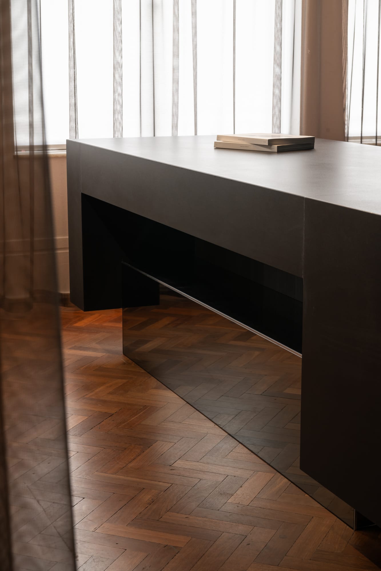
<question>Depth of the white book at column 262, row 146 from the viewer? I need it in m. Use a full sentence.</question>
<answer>The estimated depth of the white book at column 262, row 146 from the camera is 3.286 m.</answer>
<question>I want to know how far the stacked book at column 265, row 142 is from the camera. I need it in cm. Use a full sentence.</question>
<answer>The distance between the lens and the stacked book at column 265, row 142 is 327.4 cm.</answer>
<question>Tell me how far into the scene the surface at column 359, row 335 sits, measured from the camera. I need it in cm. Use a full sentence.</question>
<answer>Looking through the camera, the surface at column 359, row 335 is about 228.2 cm away.</answer>
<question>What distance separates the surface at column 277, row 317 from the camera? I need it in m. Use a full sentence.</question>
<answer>In camera coordinates, the surface at column 277, row 317 has a depth of 3.019 m.</answer>
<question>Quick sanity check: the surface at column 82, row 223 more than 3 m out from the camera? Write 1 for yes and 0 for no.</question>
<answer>1</answer>
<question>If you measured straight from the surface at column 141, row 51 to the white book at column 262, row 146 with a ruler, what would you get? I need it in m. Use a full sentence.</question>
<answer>The distance of the surface at column 141, row 51 from the white book at column 262, row 146 is about 1.437 m.</answer>
